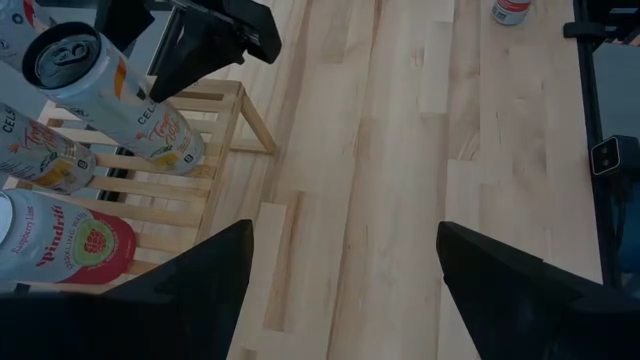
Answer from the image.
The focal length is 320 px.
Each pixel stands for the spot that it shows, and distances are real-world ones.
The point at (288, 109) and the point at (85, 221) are 36 centimeters apart.
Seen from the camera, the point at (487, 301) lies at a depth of 8 centimeters.
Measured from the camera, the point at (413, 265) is 45 centimeters away.
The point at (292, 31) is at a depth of 62 centimeters.
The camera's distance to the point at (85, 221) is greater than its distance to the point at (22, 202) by 4 centimeters.
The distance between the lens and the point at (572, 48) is 53 centimeters.
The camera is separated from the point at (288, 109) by 56 centimeters.
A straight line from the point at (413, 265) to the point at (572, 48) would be 45 centimeters long.
